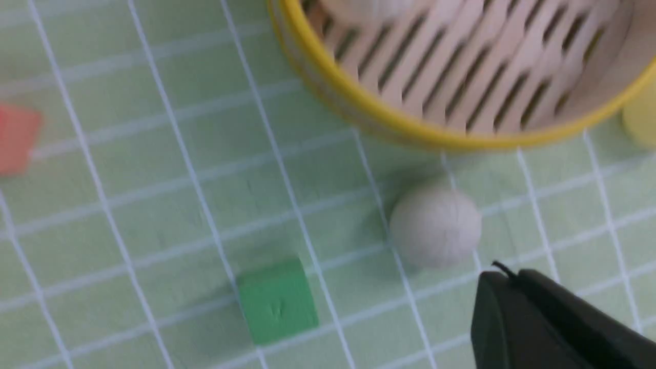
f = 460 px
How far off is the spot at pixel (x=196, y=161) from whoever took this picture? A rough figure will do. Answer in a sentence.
The camera is separated from the spot at pixel (x=196, y=161) by 26 centimetres.
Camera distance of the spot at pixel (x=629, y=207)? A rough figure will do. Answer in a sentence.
The distance from the camera to the spot at pixel (x=629, y=207) is 31 centimetres.
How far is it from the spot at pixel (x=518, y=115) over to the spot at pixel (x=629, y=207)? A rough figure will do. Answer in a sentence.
Measured point to point, the spot at pixel (x=518, y=115) and the spot at pixel (x=629, y=207) are 12 centimetres apart.
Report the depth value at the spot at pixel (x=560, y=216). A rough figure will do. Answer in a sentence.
Seen from the camera, the spot at pixel (x=560, y=216) lies at a depth of 30 centimetres.
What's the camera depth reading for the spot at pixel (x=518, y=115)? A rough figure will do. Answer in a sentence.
The spot at pixel (x=518, y=115) appears at a camera distance of 26 centimetres.
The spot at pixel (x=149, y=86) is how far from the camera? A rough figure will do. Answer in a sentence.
The image puts the spot at pixel (x=149, y=86) at a depth of 26 centimetres.
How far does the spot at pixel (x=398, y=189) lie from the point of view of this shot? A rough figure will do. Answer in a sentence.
From where the picture was taken, the spot at pixel (x=398, y=189) is about 28 centimetres away.
